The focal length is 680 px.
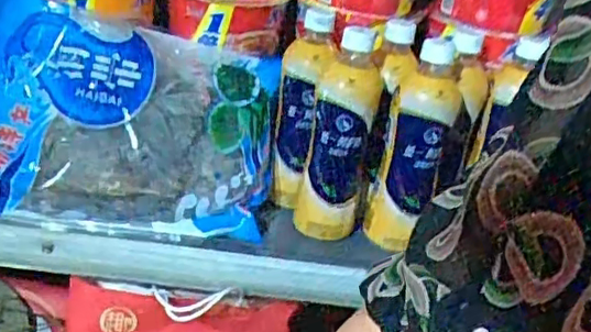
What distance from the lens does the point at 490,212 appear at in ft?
0.905

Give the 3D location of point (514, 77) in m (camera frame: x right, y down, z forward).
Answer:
(0.201, -0.082, 0.645)

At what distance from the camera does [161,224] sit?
625 millimetres

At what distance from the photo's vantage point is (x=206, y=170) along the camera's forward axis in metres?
0.641

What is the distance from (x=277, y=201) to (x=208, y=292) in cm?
12.8

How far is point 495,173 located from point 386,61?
352 mm

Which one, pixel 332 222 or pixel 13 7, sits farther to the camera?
pixel 332 222

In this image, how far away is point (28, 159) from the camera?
599 millimetres

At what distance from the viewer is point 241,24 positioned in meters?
0.673

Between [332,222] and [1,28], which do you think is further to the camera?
[332,222]

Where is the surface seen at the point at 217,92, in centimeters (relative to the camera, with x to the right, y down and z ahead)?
(-7.5, -7.1, 65.4)

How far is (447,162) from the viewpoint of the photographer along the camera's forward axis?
65.8 centimetres

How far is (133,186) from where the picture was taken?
620 mm

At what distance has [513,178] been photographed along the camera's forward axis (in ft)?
0.875

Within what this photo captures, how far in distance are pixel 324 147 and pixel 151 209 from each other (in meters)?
0.170

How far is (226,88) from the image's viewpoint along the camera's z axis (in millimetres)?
659

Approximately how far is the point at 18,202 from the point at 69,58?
139 mm

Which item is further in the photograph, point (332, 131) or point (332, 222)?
point (332, 222)

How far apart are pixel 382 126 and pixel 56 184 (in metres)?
0.303

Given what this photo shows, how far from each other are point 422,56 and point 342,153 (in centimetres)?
11.1

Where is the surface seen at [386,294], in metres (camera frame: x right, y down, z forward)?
(0.048, 0.068, 0.361)
